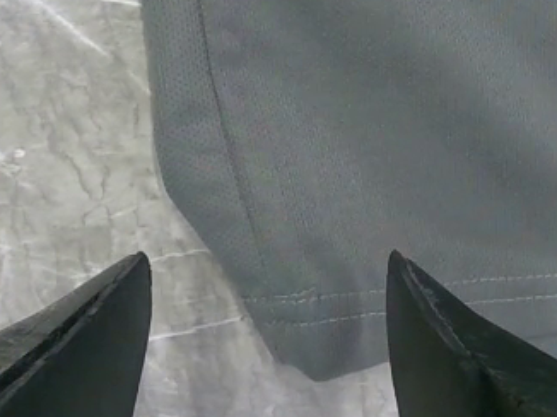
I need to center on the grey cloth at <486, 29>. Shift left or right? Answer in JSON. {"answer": "right"}
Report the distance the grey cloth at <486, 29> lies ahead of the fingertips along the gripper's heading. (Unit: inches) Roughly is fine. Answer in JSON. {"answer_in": 3}
